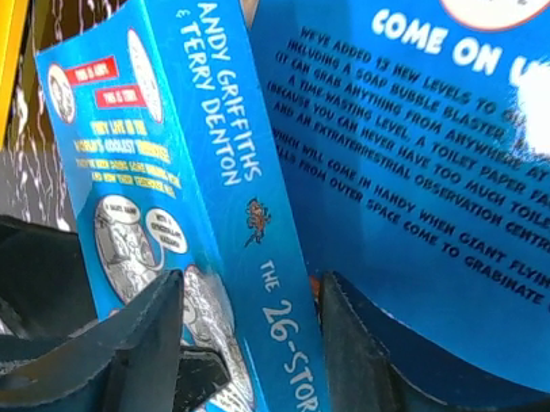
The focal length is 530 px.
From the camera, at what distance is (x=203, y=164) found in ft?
0.429

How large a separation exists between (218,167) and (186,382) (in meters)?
0.068

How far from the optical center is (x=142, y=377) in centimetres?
9.4

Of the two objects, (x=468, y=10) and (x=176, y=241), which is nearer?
(x=468, y=10)

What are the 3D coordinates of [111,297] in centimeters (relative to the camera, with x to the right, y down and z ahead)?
(-6.6, 3.7, 21.1)

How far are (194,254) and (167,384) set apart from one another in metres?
0.040

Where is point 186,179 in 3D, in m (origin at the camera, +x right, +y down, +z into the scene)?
(-0.023, -0.007, 0.136)

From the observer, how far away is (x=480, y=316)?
0.131 metres

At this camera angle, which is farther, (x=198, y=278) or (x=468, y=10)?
(x=198, y=278)

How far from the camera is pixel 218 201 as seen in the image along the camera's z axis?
0.436 feet

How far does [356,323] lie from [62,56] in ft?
0.477

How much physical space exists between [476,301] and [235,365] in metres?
0.067

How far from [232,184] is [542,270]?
7.5 centimetres

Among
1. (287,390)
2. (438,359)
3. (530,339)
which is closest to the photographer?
(438,359)

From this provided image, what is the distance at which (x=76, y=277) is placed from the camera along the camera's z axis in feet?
0.761

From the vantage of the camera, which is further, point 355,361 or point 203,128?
point 203,128

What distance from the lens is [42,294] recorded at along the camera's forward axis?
0.229m

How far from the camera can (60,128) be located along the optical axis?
212 mm

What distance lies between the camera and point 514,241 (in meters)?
0.124

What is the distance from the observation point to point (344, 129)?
152 mm

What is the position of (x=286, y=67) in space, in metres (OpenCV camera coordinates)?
(0.003, -0.043, 0.164)

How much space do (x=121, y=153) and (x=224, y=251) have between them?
0.058 metres

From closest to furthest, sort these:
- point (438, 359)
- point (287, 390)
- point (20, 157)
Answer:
point (438, 359), point (287, 390), point (20, 157)
